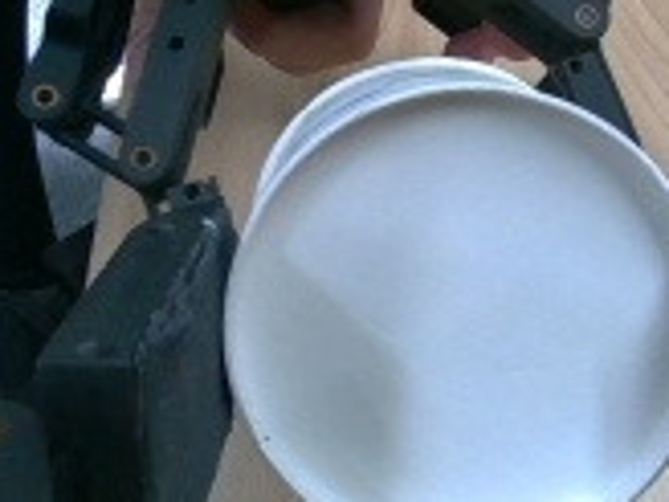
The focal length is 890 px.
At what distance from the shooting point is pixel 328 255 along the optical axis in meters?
0.09

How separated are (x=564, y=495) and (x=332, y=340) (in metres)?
0.03

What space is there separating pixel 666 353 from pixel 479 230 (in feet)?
0.08

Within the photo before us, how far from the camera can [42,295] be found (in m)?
0.42

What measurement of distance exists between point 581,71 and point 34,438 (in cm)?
14.1

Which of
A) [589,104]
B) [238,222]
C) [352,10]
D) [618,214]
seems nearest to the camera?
[618,214]

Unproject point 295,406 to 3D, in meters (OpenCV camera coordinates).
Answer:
(-0.004, 0.016, 0.092)

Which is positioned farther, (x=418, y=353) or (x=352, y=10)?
(x=352, y=10)

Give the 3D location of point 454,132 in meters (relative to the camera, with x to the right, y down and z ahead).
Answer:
(0.012, -0.012, 0.088)

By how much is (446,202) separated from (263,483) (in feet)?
0.49

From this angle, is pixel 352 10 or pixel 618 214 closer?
pixel 618 214

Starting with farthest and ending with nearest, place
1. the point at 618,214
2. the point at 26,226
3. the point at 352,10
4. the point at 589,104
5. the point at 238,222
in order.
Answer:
1. the point at 26,226
2. the point at 238,222
3. the point at 352,10
4. the point at 589,104
5. the point at 618,214

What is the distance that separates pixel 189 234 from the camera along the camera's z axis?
0.09 meters

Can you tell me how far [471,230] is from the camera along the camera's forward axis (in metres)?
0.09

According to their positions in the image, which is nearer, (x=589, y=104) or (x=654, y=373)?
(x=654, y=373)

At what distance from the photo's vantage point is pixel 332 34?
0.749 feet

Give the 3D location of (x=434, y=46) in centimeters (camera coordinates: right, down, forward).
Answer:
(3.8, -7.6, 32.6)

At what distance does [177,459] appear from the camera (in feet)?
0.26

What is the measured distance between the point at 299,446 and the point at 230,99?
24.7 centimetres

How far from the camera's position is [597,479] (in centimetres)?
9.2

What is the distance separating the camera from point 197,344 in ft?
0.28

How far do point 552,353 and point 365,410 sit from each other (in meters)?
0.02

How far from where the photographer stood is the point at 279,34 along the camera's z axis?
22.7 centimetres
